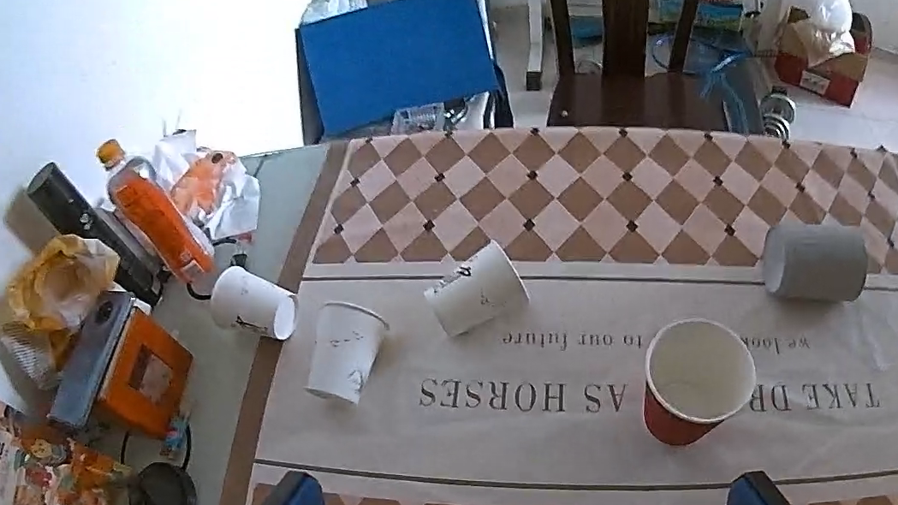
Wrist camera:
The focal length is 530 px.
Input: Work out how far the white paper cup seen at x=349, y=335 is from the camera's viewpoint. (Unit: m) Round it. Reply in plain English.
Output: It's 0.49 metres away.
Input: What's the overall length of the white paper cup seen at x=349, y=335? (Unit: m) Round it. Reply in plain English.
Output: It comes to about 0.10 metres.
